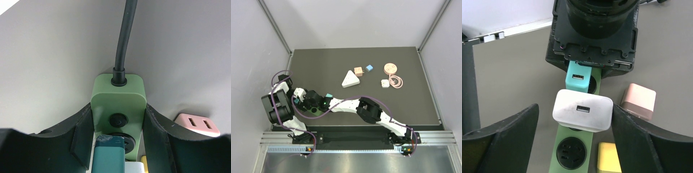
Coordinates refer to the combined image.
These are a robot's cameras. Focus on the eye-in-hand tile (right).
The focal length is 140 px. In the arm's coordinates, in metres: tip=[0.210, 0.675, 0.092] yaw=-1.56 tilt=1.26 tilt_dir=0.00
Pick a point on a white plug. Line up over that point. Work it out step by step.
White plug: at (582, 109)
Going straight down, the gripper lands at: (573, 106)
Error right in the picture ≈ 0.007 m
Error up in the picture ≈ -0.008 m
Picture right, in the arm's axes = (cos(yaw), sin(yaw)) = (cos(-1.56), sin(-1.56)) = (0.011, -1.000)
Picture up, in the arm's axes = (-sin(yaw), cos(yaw)) = (1.000, 0.011)
Move = error right × picture right + error up × picture up = 0.007 × (0.011, -1.000) + (-0.008) × (1.000, 0.011) = (-0.008, -0.007) m
Target = tip + move = (0.210, 0.675) + (-0.008, -0.007) = (0.202, 0.668) m
Length of the move = √((-0.008)² + (-0.007)²) = 0.011 m
Lined up before the move (within 0.02 m)? 0.011 < 0.02, so yes
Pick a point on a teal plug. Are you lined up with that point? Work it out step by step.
Teal plug: at (578, 82)
Going straight down, the gripper lands at: (573, 106)
Error right in the picture ≈ 0.003 m
Error up in the picture ≈ 0.025 m
Picture right, in the arm's axes = (cos(yaw), sin(yaw)) = (cos(-1.56), sin(-1.56)) = (0.011, -1.000)
Picture up, in the arm's axes = (-sin(yaw), cos(yaw)) = (1.000, 0.011)
Move = error right × picture right + error up × picture up = 0.003 × (0.011, -1.000) + 0.025 × (1.000, 0.011) = (0.025, -0.003) m
Target = tip + move = (0.210, 0.675) + (0.025, -0.003) = (0.235, 0.672) m
Length of the move = √(0.025² + (-0.003)²) = 0.025 m
Lined up (within 0.02 m)? 0.025 ≥ 0.02, so no
